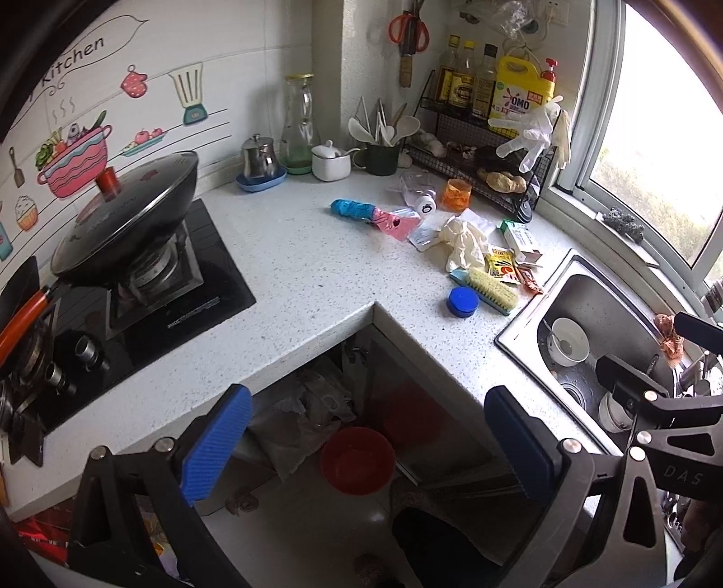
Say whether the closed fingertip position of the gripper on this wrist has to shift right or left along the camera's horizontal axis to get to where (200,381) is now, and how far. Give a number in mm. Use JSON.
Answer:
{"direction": "left", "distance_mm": 205}

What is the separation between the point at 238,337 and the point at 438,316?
27.2 centimetres

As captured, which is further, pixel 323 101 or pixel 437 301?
pixel 323 101

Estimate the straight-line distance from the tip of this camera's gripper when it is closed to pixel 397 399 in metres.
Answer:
0.440

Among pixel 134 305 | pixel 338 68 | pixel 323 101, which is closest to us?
pixel 134 305

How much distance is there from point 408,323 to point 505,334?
0.140 m

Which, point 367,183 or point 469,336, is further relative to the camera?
point 367,183

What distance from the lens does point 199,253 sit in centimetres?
43.0

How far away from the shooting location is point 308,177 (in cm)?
64.1

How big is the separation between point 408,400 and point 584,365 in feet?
1.542

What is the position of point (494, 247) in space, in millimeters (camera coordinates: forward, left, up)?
(482, -246, 108)

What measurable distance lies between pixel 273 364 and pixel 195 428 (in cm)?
25.7

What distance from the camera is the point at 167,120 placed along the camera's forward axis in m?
0.412

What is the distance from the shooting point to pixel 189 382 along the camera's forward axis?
0.288m

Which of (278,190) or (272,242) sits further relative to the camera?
(278,190)

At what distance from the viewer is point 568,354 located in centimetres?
53.1

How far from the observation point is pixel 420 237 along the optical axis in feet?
1.584

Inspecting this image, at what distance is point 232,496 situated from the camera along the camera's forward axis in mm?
772

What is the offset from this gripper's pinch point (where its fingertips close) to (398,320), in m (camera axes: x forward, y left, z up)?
(0.237, -0.044, 0.014)

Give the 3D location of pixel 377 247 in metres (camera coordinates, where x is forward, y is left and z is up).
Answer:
(0.464, -0.021, 0.096)

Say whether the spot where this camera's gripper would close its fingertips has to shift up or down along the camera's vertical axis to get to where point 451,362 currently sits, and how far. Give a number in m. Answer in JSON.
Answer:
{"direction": "down", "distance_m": 0.037}

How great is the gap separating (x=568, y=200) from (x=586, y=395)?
0.489 metres

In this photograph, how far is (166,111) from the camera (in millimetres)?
395

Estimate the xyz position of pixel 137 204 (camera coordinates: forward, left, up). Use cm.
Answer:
(24.4, 28.9, 12.6)

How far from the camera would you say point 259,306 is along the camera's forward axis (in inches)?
14.59

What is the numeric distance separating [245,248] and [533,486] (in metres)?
0.495

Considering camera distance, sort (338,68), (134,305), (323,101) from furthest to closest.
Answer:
(323,101)
(338,68)
(134,305)
